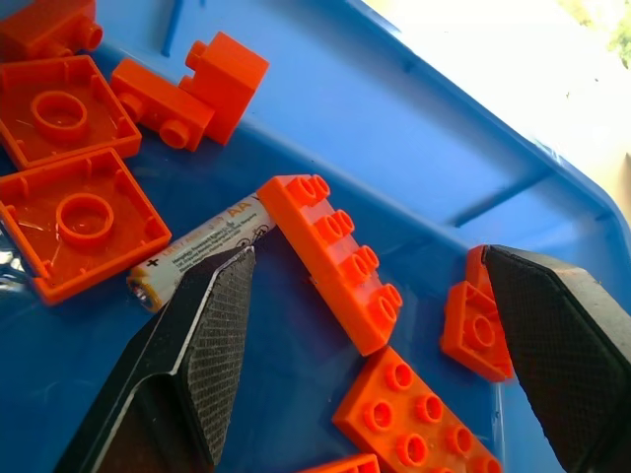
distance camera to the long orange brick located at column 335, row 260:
127 millimetres
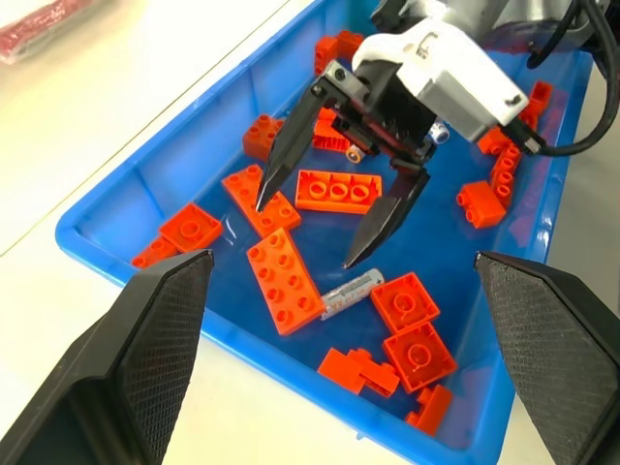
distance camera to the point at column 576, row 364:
64 millimetres
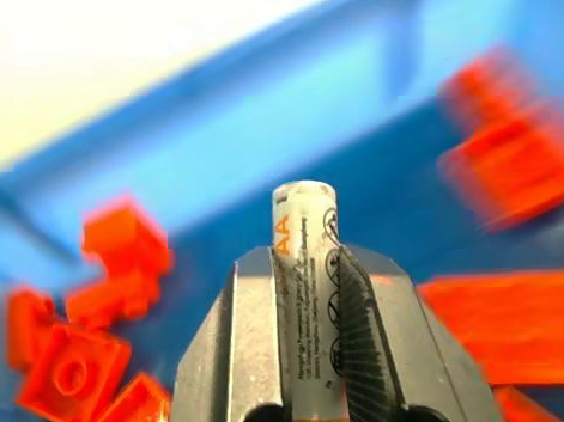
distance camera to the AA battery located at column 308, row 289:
92 millimetres
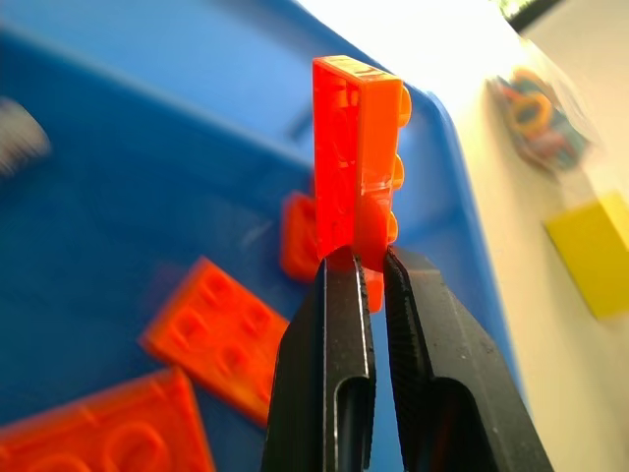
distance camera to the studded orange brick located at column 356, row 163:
91 millimetres
